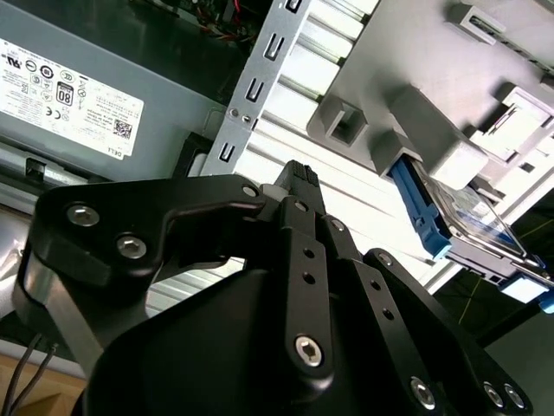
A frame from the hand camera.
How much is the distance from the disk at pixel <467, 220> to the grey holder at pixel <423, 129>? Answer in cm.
About 7.8 centimeters apart.
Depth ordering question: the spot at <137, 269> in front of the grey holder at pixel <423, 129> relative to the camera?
yes
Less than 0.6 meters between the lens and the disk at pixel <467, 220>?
yes
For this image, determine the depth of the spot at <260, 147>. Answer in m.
0.373 meters, roughly.
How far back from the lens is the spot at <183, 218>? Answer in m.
About 0.092 meters.
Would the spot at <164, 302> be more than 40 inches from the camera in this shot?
no
